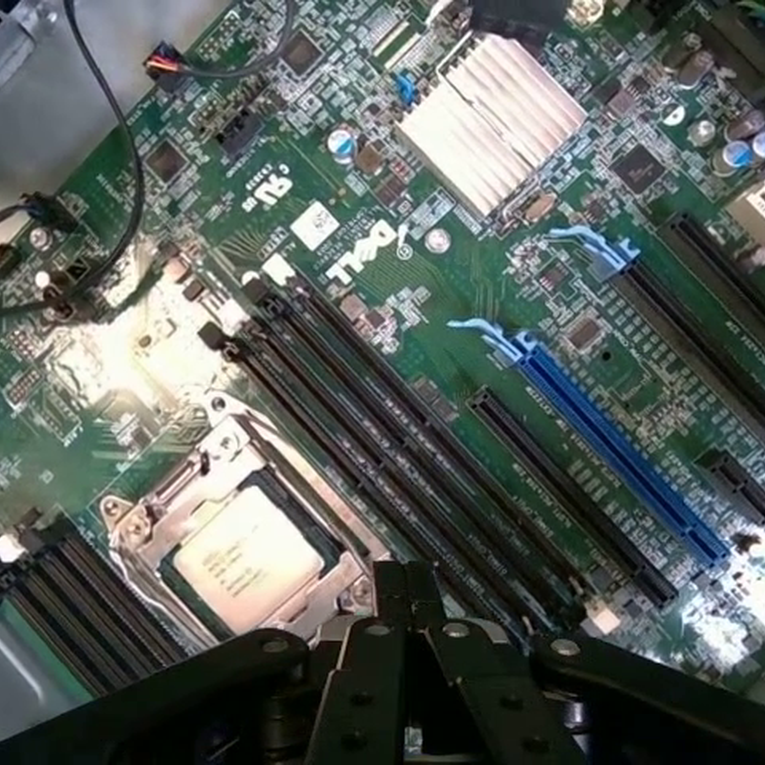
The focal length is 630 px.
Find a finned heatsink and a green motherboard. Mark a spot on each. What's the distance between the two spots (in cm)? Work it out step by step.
Finned heatsink: at (498, 115), depth ≈ 19.1 cm
Green motherboard: at (93, 399), depth ≈ 22.3 cm
Offset across the image ≈ 16.2 cm
Depth offset = 22.3 - 19.1 = 3.2 cm
Distance = sqrt(offset across the image^2 + depth offset^2) = sqrt(16.2^2 + 3.2^2) = 16.5 cm
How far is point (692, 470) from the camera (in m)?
0.200
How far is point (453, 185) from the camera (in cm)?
19.6
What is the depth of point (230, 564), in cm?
21.2
